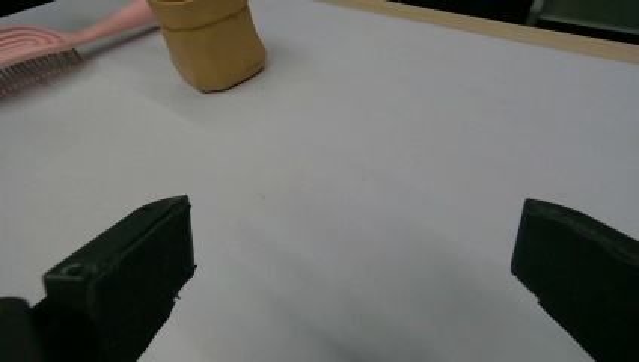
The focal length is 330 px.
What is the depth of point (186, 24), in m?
0.249
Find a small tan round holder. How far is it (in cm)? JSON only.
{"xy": [214, 42], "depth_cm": 26.4}
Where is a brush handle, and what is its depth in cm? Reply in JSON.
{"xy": [112, 27], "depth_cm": 36.4}
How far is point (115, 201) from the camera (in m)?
0.215
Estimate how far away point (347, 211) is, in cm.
19.4
